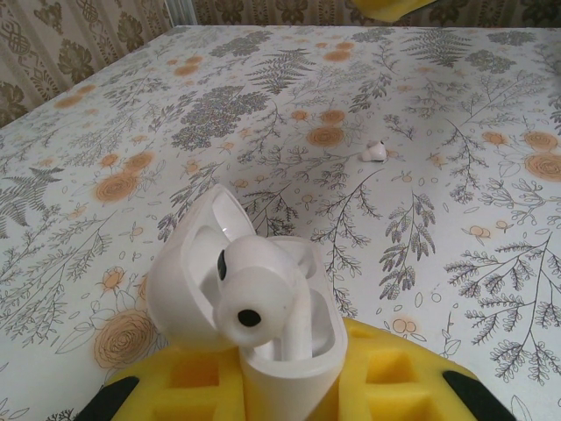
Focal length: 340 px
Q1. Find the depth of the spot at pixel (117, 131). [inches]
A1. around 16.8 in

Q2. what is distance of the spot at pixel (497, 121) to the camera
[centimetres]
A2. around 34.4 cm

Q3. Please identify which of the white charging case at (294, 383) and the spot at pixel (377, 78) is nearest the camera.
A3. the white charging case at (294, 383)

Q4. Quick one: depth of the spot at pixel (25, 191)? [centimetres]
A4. around 35.6 cm

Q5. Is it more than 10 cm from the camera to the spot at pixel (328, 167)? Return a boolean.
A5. true

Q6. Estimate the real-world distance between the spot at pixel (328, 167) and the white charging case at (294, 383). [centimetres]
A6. around 27.7 cm

